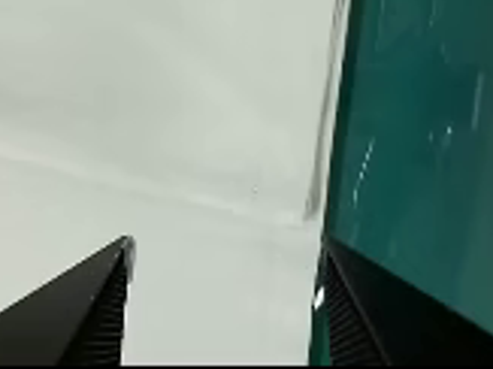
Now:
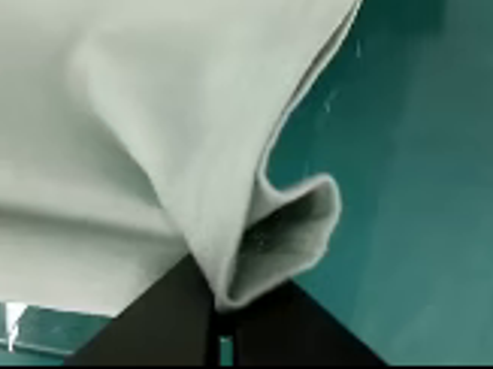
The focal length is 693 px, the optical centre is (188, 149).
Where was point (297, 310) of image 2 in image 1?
on the gripper
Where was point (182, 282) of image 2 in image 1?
on the gripper
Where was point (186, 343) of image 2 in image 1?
on the gripper
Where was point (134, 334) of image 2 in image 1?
on the gripper
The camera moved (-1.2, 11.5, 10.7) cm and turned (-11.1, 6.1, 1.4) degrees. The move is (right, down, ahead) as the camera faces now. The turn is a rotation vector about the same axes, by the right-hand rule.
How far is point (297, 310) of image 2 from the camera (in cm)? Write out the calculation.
Same point in image 1: it moves with the camera, so can't triangulate
Estimated depth ~ 12.3 cm
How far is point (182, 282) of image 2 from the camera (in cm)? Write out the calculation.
Same point in image 1: it moves with the camera, so can't triangulate
Estimated depth ~ 13.7 cm
